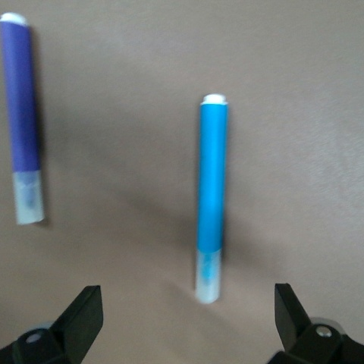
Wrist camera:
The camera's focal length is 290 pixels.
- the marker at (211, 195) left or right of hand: right
